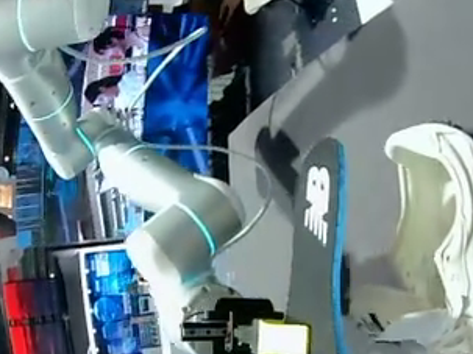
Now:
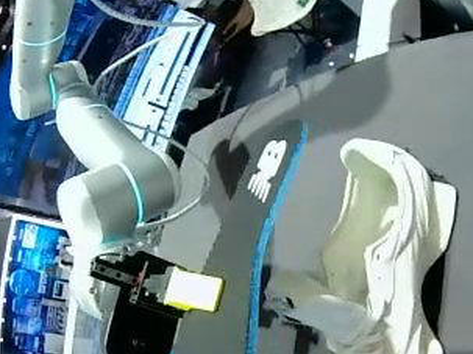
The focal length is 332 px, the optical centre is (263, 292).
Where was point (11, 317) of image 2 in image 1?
[105, 344]
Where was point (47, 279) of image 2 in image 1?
[131, 299]
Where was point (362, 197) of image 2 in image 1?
[418, 187]
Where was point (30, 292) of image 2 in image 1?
[117, 315]
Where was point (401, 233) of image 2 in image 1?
[465, 223]
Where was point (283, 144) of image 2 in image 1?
[325, 172]
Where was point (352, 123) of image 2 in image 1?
[383, 94]
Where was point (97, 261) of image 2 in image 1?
[185, 326]
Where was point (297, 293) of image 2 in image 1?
[379, 308]
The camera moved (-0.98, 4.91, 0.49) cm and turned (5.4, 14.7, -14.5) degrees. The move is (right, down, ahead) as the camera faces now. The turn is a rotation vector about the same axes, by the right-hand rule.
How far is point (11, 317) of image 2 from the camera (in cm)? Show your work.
Same point in image 1: (105, 344)
Lens distortion: too large to triangulate
Depth by eye: about 489.7 cm
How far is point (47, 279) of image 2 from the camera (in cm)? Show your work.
Same point in image 1: (131, 299)
Lens distortion: too large to triangulate
Depth by eye: about 521.0 cm
